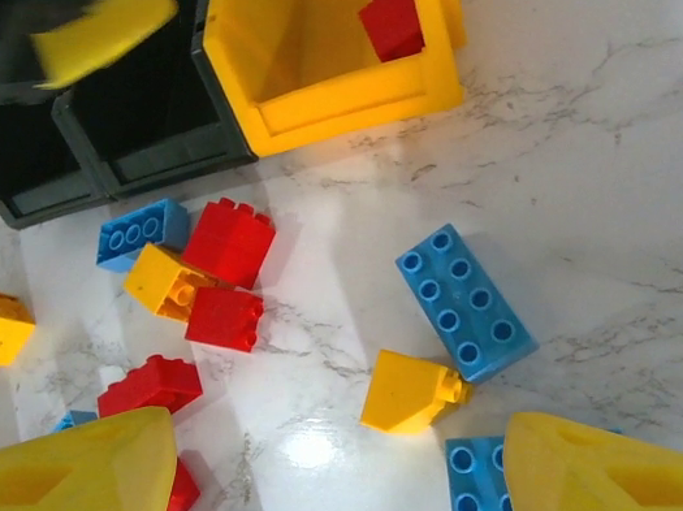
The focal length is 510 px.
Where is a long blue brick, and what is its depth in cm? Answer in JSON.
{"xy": [471, 316], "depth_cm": 21.2}
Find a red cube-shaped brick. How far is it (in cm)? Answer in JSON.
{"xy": [168, 384], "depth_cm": 27.2}
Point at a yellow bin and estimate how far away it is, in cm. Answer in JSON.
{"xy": [301, 72], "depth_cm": 33.5}
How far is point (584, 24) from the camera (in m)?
0.253
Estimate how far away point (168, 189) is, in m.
0.368
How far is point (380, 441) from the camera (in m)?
0.233
